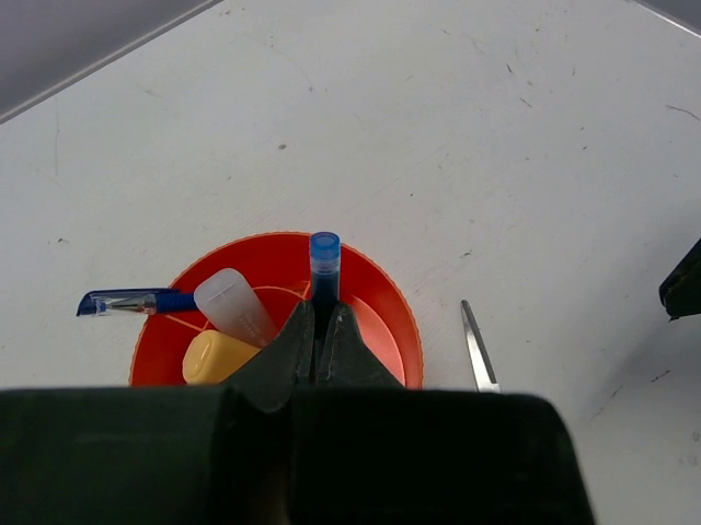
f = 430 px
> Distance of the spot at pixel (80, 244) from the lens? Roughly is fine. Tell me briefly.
It's roughly 0.36 m from the lens.
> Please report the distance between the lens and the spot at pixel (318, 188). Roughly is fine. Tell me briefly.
Somewhere near 0.37 m.
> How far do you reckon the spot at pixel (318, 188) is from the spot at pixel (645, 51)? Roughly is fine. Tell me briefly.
That's roughly 0.35 m.
